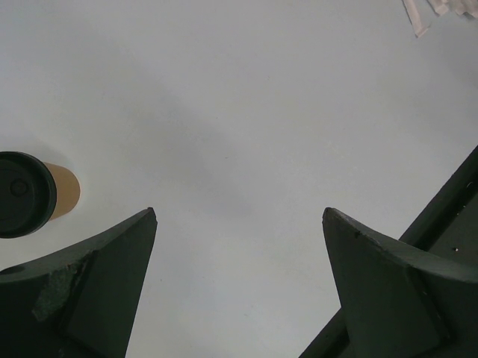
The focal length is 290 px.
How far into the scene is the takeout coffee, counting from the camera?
28.5 cm
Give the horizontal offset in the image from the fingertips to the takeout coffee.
left: 20.3 cm
